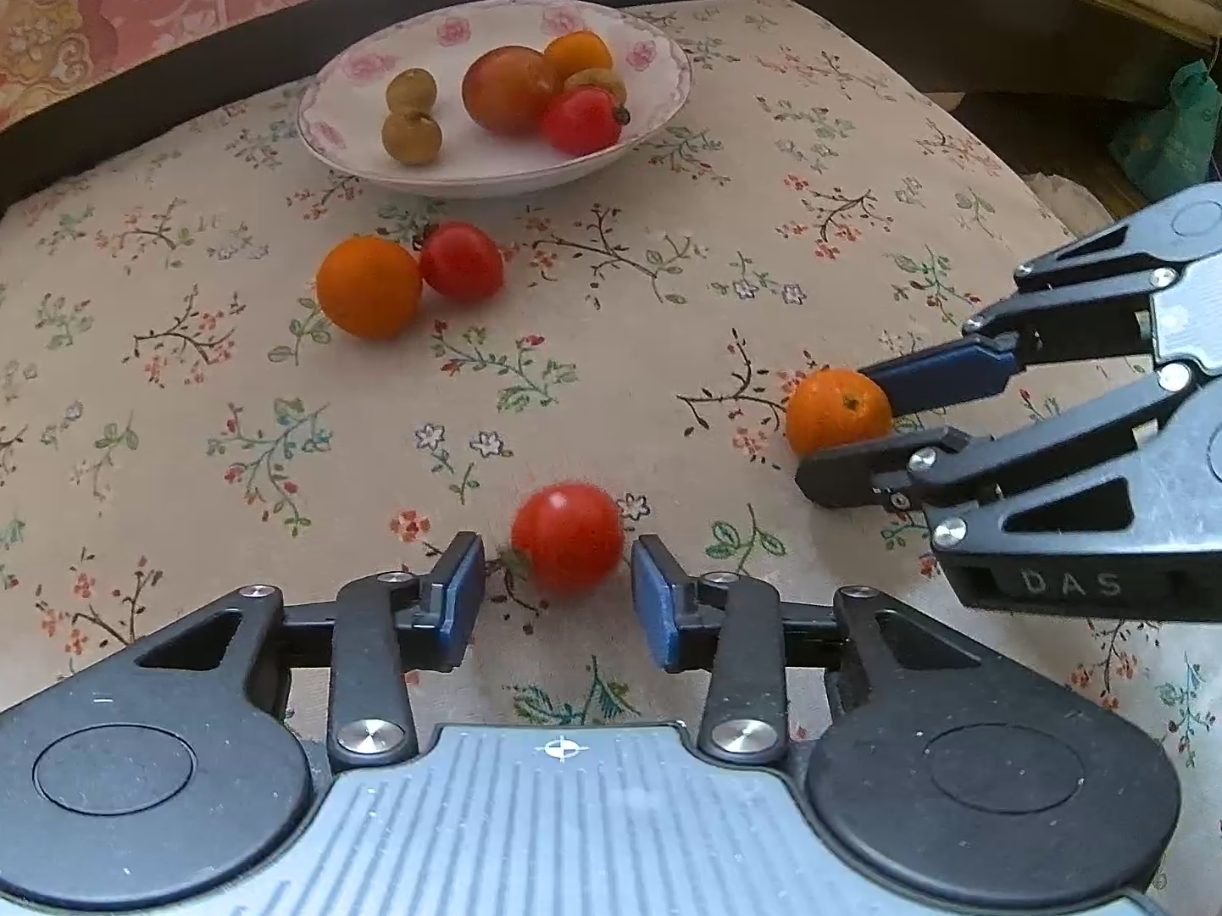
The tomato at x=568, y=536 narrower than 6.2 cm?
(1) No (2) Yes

2

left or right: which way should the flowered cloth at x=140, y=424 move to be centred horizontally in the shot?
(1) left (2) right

2

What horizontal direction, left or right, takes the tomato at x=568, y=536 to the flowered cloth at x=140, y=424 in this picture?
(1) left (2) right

1

